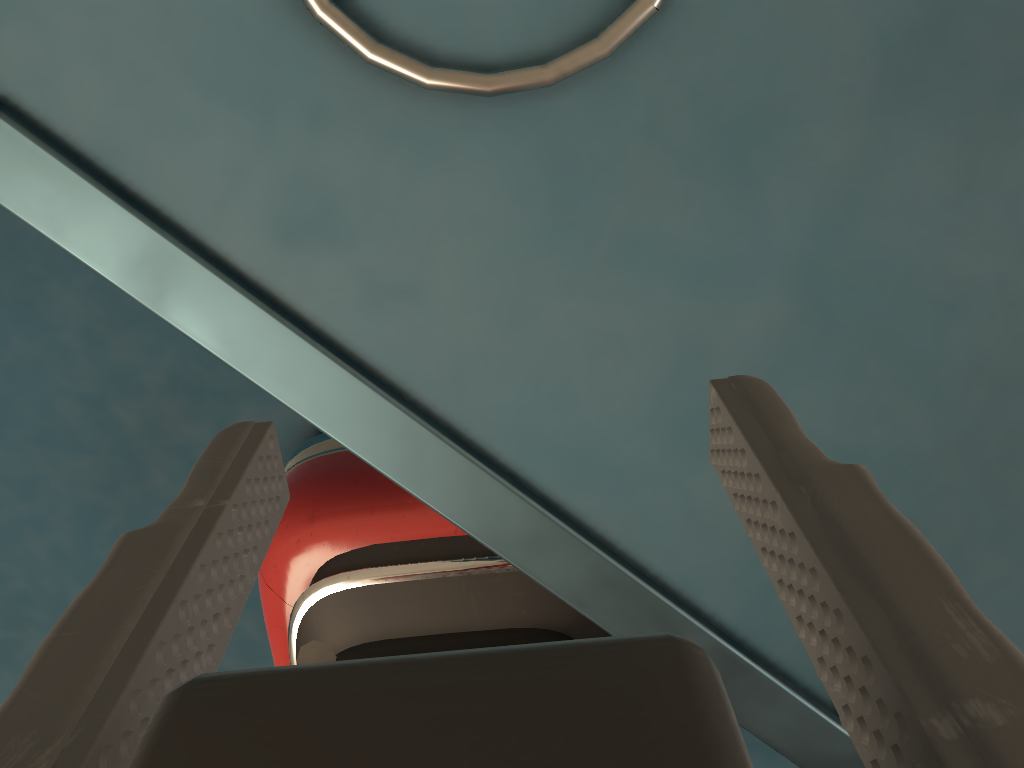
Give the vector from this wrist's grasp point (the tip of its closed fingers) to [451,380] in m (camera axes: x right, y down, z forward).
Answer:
(-0.017, -0.012, 0.122)

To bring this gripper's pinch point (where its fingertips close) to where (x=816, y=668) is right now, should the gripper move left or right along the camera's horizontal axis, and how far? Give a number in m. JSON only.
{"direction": "right", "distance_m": 0.042}

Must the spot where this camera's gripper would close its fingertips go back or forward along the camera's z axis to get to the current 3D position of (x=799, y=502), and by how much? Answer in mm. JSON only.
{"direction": "back", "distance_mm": 47}

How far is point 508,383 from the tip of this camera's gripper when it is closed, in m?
0.123

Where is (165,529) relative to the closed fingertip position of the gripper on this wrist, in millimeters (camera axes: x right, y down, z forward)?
(-47, 11, -40)

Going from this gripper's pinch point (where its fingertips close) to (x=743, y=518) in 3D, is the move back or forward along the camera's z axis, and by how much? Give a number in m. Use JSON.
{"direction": "back", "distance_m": 0.021}

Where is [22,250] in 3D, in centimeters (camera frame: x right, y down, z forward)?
(-58.4, -15.9, 105.5)

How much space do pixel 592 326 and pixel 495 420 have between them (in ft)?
0.149

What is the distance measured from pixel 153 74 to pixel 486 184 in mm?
101

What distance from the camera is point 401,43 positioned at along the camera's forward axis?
25.3 centimetres

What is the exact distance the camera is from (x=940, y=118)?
263 mm

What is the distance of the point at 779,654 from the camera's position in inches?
13.11

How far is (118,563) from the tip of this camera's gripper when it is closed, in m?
0.070

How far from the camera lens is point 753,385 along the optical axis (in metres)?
0.158

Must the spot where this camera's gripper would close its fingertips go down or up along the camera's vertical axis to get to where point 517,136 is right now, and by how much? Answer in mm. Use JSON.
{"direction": "up", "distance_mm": 84}

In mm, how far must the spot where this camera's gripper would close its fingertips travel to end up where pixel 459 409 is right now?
127

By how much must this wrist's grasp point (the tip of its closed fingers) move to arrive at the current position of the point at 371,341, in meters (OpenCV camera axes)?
(-0.042, -0.024, 0.117)

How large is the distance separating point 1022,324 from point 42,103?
0.310m

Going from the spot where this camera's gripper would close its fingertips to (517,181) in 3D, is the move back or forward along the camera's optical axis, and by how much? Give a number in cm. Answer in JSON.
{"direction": "forward", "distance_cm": 9.9}

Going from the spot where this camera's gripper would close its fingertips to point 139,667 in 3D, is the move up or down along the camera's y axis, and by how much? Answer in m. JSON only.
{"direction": "down", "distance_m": 0.022}
